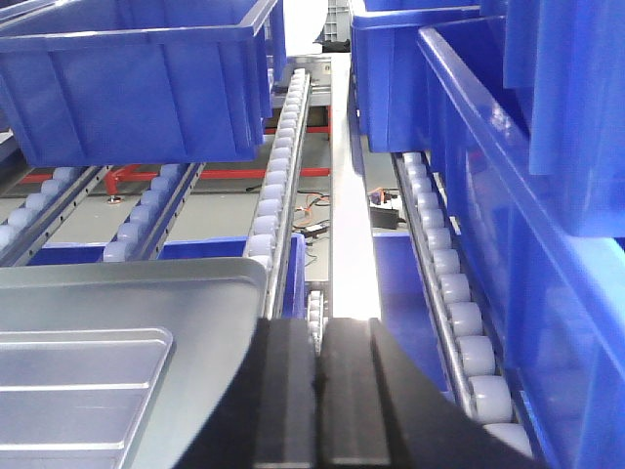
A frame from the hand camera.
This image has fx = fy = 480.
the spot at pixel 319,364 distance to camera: 9.5 cm.
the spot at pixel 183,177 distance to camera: 69.2 cm.
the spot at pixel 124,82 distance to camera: 57.3 cm.
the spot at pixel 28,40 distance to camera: 57.6 cm.
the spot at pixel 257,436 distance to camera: 7.2 cm.
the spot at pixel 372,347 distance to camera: 9.9 cm.
